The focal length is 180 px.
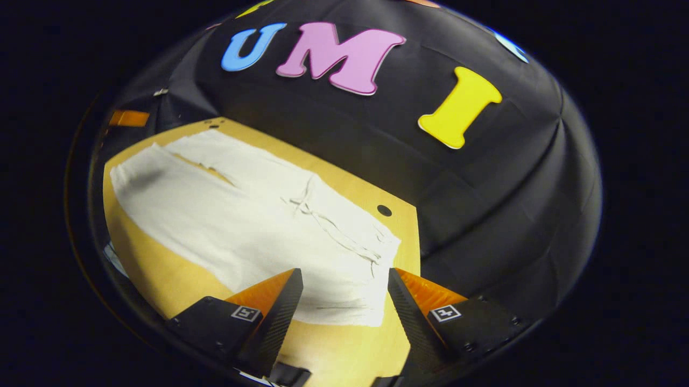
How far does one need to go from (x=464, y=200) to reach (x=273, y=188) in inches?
25.07

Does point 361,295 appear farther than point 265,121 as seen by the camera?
No

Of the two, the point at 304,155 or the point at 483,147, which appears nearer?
the point at 483,147

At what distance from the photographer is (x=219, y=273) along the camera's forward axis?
0.196 meters

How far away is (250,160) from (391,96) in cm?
45.5

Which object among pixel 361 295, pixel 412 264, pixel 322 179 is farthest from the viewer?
pixel 322 179

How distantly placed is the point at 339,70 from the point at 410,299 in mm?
543

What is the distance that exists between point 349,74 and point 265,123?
36.9cm

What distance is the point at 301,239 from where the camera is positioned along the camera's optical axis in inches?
12.87

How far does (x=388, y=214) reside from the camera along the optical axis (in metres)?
0.530

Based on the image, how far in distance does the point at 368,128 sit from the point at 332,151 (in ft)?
0.532

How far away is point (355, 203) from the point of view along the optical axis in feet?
1.637

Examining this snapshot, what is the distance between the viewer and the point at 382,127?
0.449m

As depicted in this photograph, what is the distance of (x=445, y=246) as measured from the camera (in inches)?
25.02

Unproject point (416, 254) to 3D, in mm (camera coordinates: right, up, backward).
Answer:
(195, -177, -420)

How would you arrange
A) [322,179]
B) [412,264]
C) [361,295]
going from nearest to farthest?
[361,295] → [412,264] → [322,179]

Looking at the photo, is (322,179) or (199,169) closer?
(199,169)

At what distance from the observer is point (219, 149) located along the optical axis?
424 millimetres

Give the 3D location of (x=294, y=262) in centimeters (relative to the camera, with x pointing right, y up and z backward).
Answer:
(-9.2, -13.2, -28.2)

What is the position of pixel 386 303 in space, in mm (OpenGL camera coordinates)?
(82, -239, -273)

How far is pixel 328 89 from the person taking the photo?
0.404 m

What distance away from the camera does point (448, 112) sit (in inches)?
14.09

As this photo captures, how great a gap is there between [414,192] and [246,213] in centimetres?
53.5
